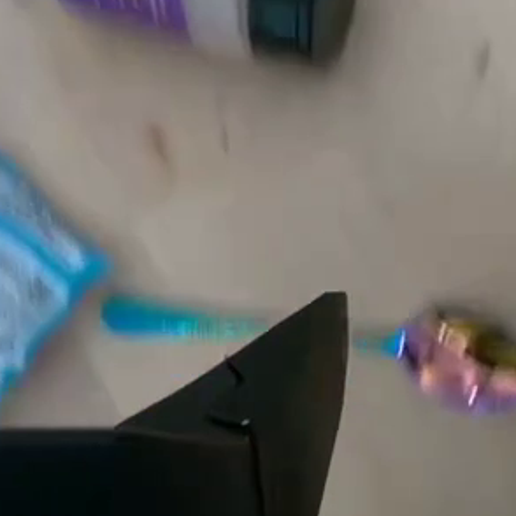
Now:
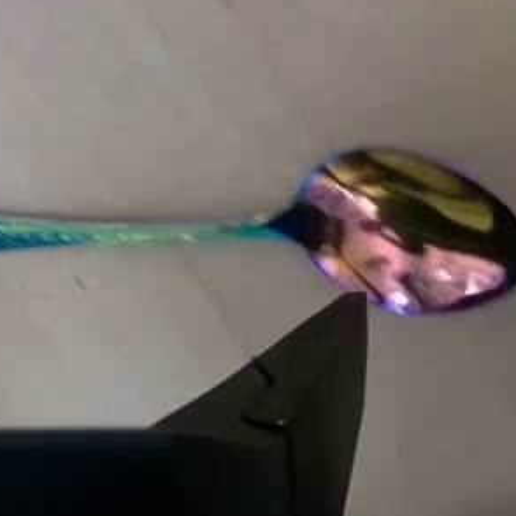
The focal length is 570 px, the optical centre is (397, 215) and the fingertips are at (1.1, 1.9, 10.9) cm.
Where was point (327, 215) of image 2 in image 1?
[423, 343]
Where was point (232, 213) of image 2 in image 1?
[364, 333]
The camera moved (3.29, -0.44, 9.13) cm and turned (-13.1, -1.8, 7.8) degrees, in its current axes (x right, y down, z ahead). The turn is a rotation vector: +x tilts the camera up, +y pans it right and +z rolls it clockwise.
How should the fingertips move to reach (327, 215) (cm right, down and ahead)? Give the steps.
Match in image 1: (423, 343)
Lens distortion: small
With the camera's turn undone = (423, 343) rotated by (13.1, 1.8, -7.8) degrees = (448, 205)
Shift in x = 448 - 327 = 121 px
Pixels from centre = 448 - 397 = 51 px
Depth = (focal length * move right - pixels from centre * move ahead) / shift = (570 * 3.29 - 51 * 9.13) / 121 = (1875.3 - 465.63) / 121 = 1409.67 / 121 = 11.7 cm
Right of the camera = (x - centre x) * depth / focal length = (327 - 397) * 11.7 / 570 = -1.4 cm
Down from the camera = (y - centre y) * depth / focal length = (215 - 215) * 11.7 / 570 = 0.0 cm
From the fingertips = (right, down, depth) - fingertips = (-1.4, 0.0, 11.7) - (1.1, 1.9, 10.9) = (-2.5, -1.9, 0.8) cm
Is that point where the fingertips would close? maybe
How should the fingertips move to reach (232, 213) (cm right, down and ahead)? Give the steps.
Match in image 1: (364, 333)
Lens distortion: small
With the camera's turn undone = (364, 333) rotated by (13.1, 1.8, -7.8) degrees = (390, 203)
Shift in x = 390 - 232 = 158 px
Pixels from centre = 390 - 397 = -7 px
Depth = (focal length * move right - pixels from centre * move ahead) / shift = (570 * 3.29 - (-7) * 9.13) / 158 = (1875.3 - (-63.91)) / 158 = 1939.21 / 158 = 12.3 cm
Right of the camera = (x - centre x) * depth / focal length = (232 - 397) * 12.3 / 570 = -3.6 cm
Down from the camera = (y - centre y) * depth / focal length = (213 - 215) * 12.3 / 570 = 0.0 cm
From the fingertips = (right, down, depth) - fingertips = (-3.6, 0.0, 12.3) - (1.1, 1.9, 10.9) = (-4.7, -1.9, 1.4) cm
Is that point where the fingertips would close? no
